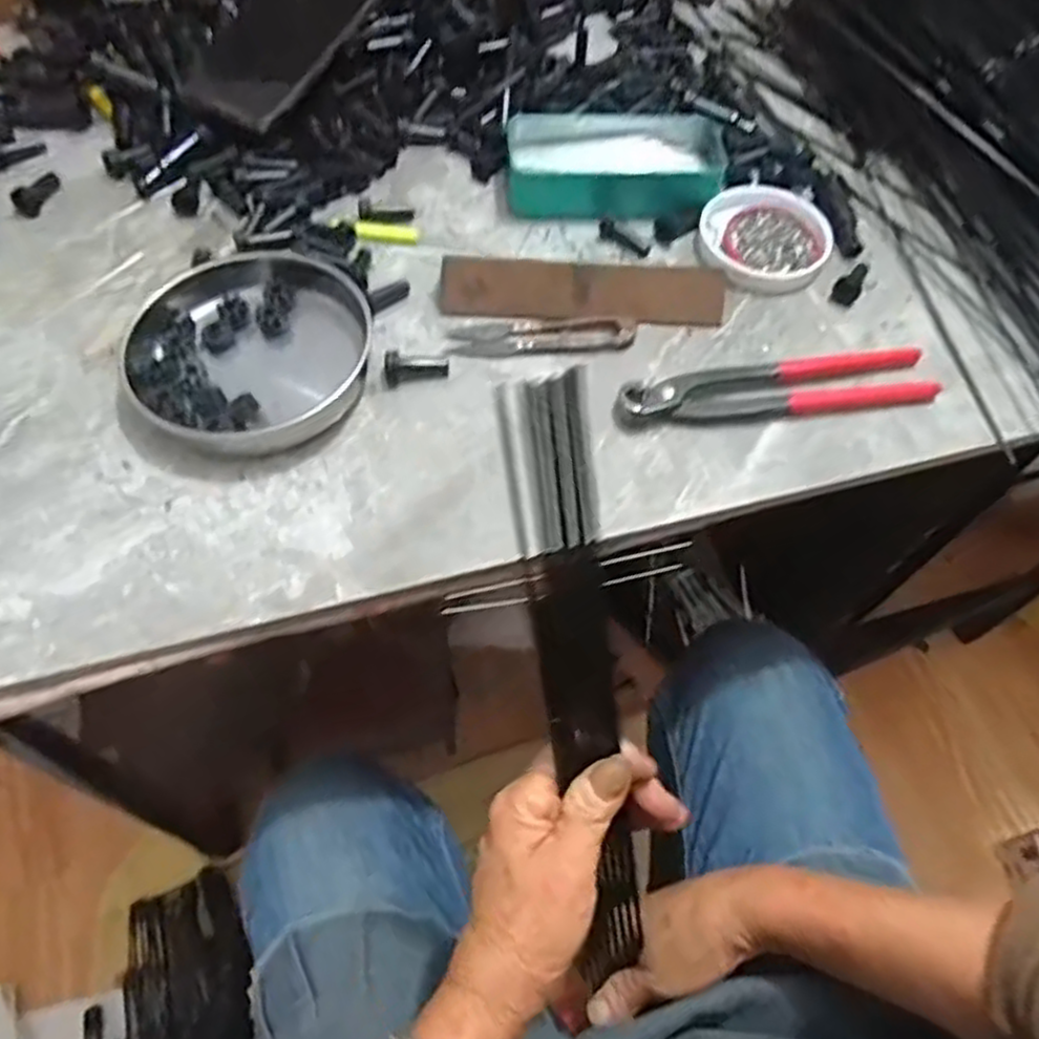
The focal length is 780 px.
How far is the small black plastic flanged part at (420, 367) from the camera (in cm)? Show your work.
Edges: (383, 369), (449, 369)
True size across the view ≈ 4.0 cm
Size in the image = 449 - 383 = 66 px
Distance from the camera = focal length × true size / size in the image = 780 × 4.0 / 66 = 47.3 cm
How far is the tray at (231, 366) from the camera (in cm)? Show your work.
Edges: (121, 353), (369, 353)
True size across the view ≈ 14.8 cm
Size in the image = 369 - 121 = 248 px
Distance from the camera = focal length × true size / size in the image = 780 × 14.8 / 248 = 46.5 cm
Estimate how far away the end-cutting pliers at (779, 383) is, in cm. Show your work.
Edges: (614, 418), (937, 383)
True size across the view ≈ 19.5 cm
Size in the image = √((937 - 614)² + (418 - 383)²) = 325 px
Distance from the camera = focal length × true size / size in the image = 780 × 19.5 / 325 = 46.8 cm
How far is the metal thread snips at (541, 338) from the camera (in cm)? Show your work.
Edges: (448, 344), (636, 332)
True size across the view ≈ 11.8 cm
Size in the image = √((636 - 448)² + (344 - 332)²) = 188 px
Distance from the camera = focal length × true size / size in the image = 780 × 11.8 / 188 = 49.0 cm
